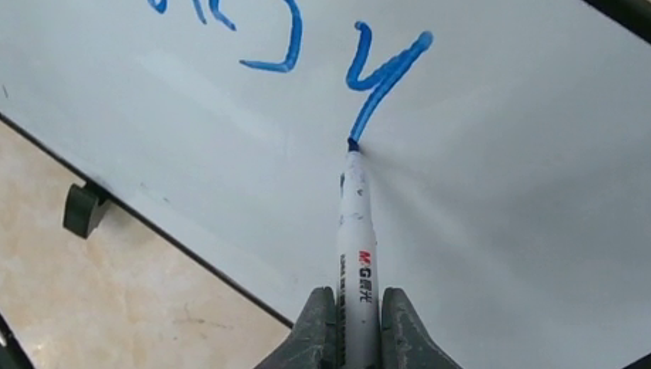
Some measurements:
- From this vantage point, how far off is point <298, 57>?
- about 177 millimeters
- Is point <48, 303> less than 800 millimeters out from the lens?
- yes
- Say the depth of point <542, 131>.
- about 145 millimeters
- So how far away from us is point <423, 40> in this picture?
- about 149 millimeters
- which is deeper point <199, 142> or point <80, 294>
- point <80, 294>
- For this image, determine the depth of point <484, 109>.
- about 151 millimeters
